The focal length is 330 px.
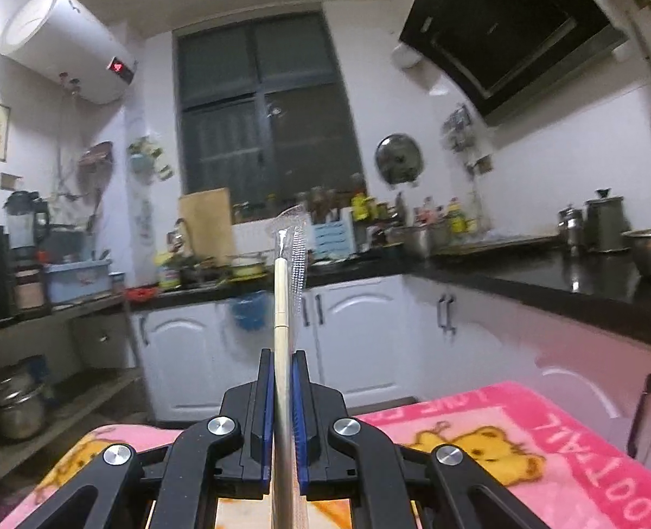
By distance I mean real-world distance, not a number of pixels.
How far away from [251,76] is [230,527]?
2.45 metres

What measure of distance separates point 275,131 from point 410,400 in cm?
178.6

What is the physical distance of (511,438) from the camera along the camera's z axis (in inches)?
14.16

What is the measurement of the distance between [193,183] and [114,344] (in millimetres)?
1198

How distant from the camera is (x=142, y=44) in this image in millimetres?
1845

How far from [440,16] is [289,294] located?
1.39m

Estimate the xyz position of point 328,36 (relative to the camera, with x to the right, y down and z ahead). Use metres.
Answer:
(0.078, -1.647, 2.001)

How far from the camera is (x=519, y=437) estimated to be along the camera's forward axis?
1.164 ft

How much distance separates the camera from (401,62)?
1897 millimetres

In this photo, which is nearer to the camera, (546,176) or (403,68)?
(546,176)

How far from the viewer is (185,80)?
203.9cm

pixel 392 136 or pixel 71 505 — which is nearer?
pixel 71 505

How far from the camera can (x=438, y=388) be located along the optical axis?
3.652 ft

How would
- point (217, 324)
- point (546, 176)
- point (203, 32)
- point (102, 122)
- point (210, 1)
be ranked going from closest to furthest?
point (546, 176)
point (217, 324)
point (102, 122)
point (210, 1)
point (203, 32)

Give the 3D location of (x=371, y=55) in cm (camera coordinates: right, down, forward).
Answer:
(36.3, -143.6, 195.8)

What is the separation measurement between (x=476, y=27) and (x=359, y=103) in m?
1.12

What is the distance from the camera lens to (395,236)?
1.78 m

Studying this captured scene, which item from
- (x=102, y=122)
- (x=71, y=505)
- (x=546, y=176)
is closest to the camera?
(x=71, y=505)

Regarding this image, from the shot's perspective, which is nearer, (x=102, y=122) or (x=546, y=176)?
(x=546, y=176)

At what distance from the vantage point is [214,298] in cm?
138.6

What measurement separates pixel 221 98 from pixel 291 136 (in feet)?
1.97

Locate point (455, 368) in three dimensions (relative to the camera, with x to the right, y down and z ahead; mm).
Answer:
(419, 319, 964)

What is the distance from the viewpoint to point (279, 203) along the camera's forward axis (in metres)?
2.01
